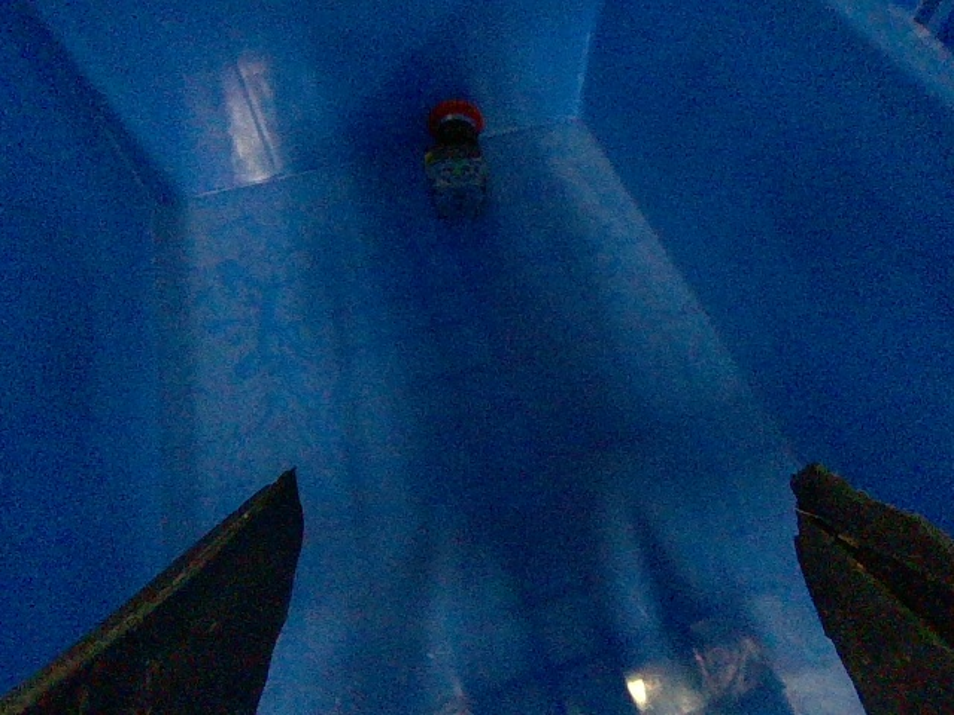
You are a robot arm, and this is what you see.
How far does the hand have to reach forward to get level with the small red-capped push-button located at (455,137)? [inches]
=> approx. 14.1 inches
